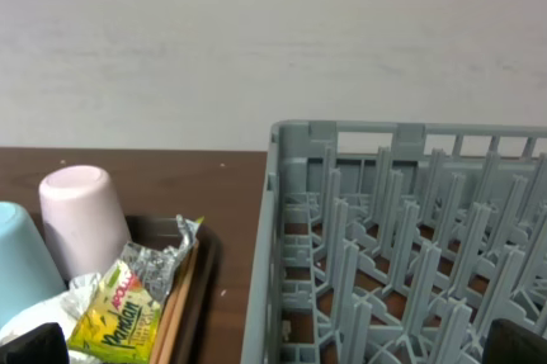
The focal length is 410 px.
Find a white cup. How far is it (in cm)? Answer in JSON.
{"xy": [83, 214], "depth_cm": 33.1}
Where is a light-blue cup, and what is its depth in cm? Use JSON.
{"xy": [1, 273], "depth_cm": 28.3}
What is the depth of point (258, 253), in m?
0.237
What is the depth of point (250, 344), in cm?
18.2
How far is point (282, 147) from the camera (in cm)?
43.4
